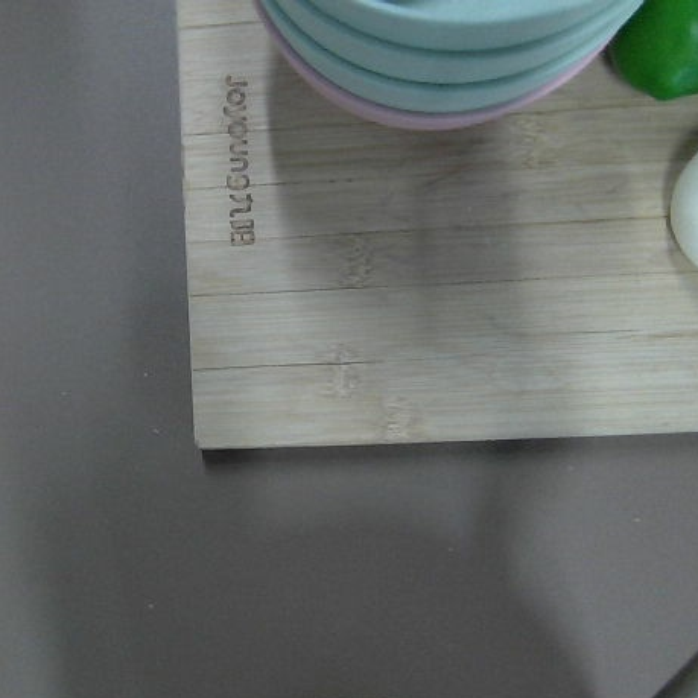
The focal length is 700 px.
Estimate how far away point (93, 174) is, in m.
0.310
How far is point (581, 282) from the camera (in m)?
0.284
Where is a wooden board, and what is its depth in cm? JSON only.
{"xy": [481, 282], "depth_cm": 28.7}
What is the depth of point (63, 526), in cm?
31.4
